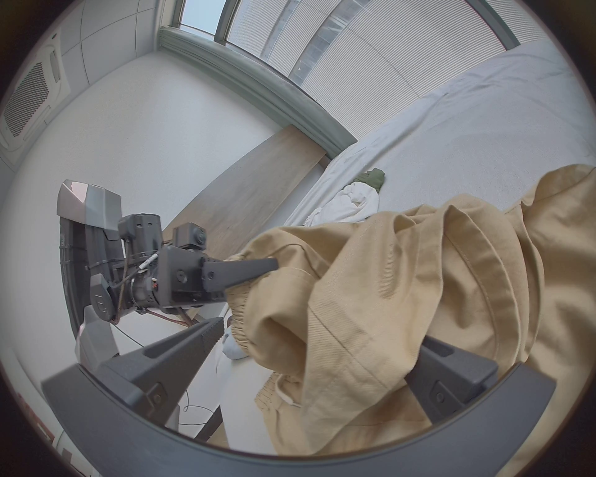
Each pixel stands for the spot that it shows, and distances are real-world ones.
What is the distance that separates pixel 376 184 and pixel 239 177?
0.81m

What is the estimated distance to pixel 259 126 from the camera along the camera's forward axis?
1121 millimetres

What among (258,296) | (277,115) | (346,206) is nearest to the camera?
(258,296)

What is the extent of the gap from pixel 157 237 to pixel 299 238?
182 mm

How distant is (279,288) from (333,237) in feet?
0.27

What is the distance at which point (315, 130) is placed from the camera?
3.607 ft

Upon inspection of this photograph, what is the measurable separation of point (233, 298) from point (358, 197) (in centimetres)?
28.4

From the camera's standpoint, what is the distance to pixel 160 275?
104 millimetres

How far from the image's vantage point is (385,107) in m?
0.80

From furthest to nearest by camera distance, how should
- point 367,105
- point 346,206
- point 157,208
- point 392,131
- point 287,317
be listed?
point 367,105 → point 157,208 → point 392,131 → point 346,206 → point 287,317

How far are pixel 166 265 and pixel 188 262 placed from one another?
2.4 cm

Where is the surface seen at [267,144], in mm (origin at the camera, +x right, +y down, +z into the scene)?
(-210, -667, 1030)

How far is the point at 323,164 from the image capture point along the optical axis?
1.28m

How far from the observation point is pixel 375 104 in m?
0.81

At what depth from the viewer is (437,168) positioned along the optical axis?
0.20m

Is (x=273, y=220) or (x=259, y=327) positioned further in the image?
(x=273, y=220)

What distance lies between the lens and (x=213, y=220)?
79.0cm

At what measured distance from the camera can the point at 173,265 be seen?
0.366ft

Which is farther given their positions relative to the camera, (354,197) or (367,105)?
(367,105)

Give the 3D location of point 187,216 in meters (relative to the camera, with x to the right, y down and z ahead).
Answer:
(-0.574, -0.119, 0.739)

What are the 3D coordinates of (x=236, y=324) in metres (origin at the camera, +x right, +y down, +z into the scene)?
(-0.056, 0.079, 0.133)

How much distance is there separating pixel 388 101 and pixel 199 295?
1.32m

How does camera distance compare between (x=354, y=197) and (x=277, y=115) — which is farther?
(x=277, y=115)
